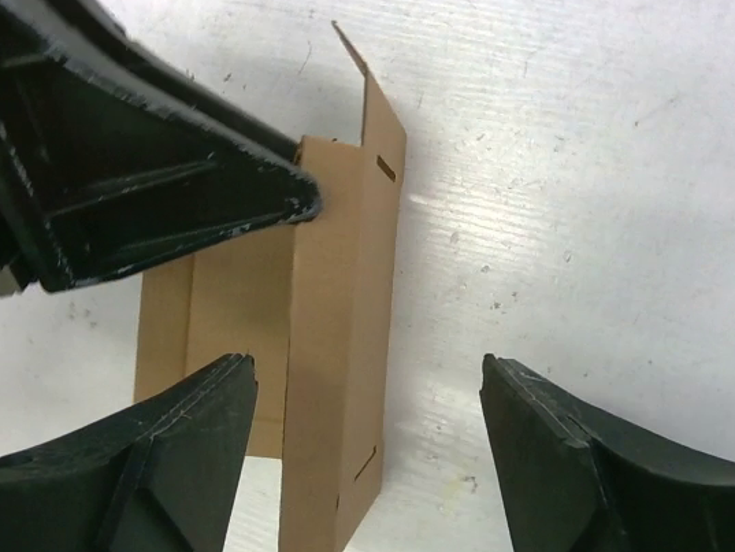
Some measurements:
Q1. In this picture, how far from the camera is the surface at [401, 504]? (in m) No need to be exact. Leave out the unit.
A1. 0.27

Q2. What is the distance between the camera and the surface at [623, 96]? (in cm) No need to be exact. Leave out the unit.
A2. 25

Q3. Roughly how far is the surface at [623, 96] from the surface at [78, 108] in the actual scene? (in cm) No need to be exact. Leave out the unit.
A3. 22

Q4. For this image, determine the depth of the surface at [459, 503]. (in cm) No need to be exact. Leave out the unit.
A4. 26

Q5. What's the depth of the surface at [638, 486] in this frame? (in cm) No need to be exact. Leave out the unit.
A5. 6

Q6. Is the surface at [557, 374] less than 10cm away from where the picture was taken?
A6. no

